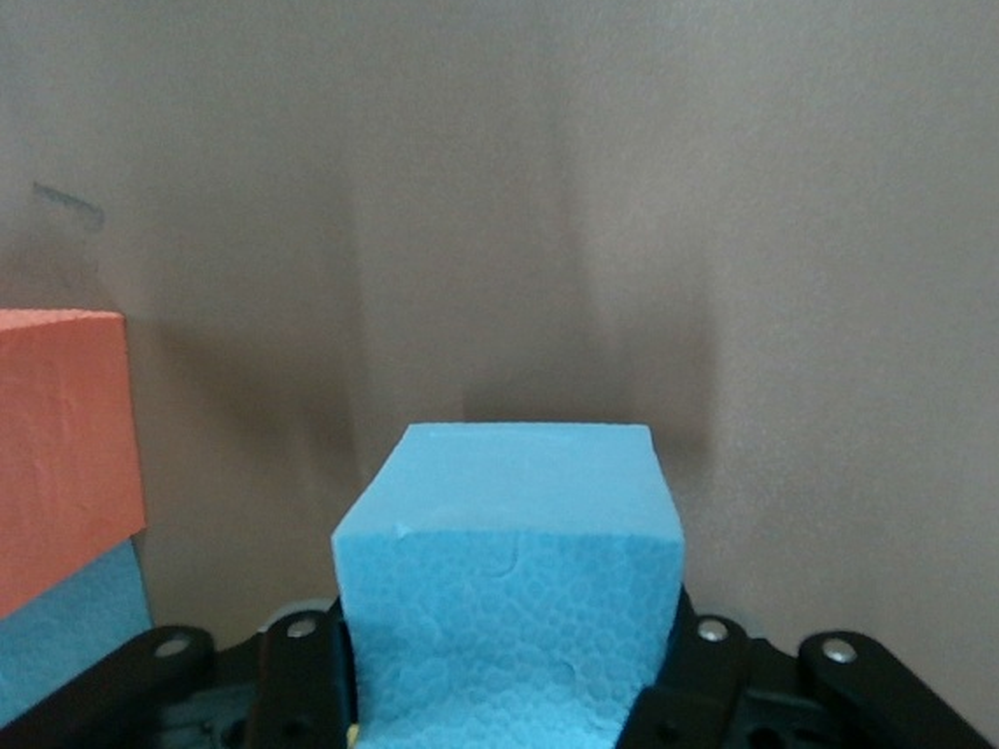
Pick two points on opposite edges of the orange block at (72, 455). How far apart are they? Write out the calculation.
Physical size ≈ 6.4 cm
Endpoints: (72, 311), (72, 572)
Size in pixels = 572 - 311 = 261 px
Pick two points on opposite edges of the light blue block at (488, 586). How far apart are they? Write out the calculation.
Physical size ≈ 5.6 cm
Endpoints: (340, 586), (679, 586)
Size in pixels = 679 - 340 = 339 px
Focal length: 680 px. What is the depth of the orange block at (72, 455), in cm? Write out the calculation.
Distance = focal length * physical size / size in pixels = 680 * 6.4 / 261 = 16.7 cm
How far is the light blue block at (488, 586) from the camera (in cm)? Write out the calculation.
Distance = focal length * physical size / size in pixels = 680 * 5.6 / 339 = 11.2 cm
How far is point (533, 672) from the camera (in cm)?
11.5
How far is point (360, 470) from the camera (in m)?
0.18
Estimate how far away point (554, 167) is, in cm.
16.7
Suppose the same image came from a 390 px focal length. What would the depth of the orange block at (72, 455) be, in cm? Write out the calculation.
Distance = focal length * physical size / size in pixels = 390 * 6.4 / 261 = 9.6 cm
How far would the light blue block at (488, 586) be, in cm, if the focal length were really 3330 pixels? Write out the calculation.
Distance = focal length * physical size / size in pixels = 3330 * 5.6 / 339 = 55.0 cm
